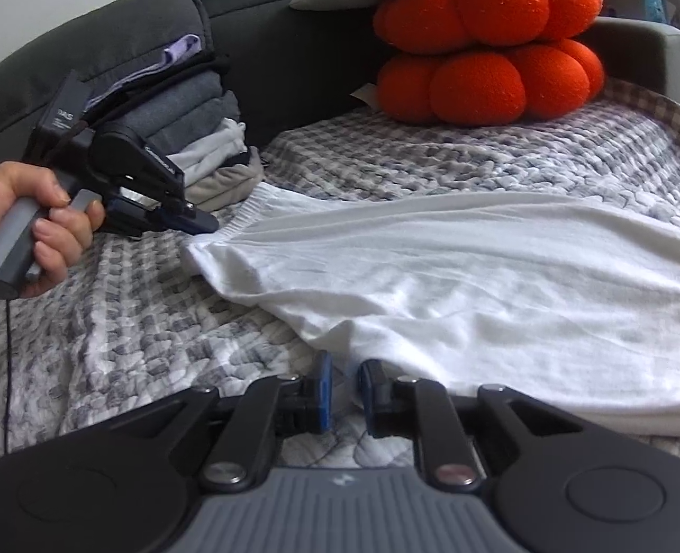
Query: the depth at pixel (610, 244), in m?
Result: about 0.189 metres
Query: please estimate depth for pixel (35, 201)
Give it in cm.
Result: about 20.6 centimetres
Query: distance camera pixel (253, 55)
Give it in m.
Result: about 0.625 metres
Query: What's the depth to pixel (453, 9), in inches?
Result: about 15.4 inches
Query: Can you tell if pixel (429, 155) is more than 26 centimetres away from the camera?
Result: yes
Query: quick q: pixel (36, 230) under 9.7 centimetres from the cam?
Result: no
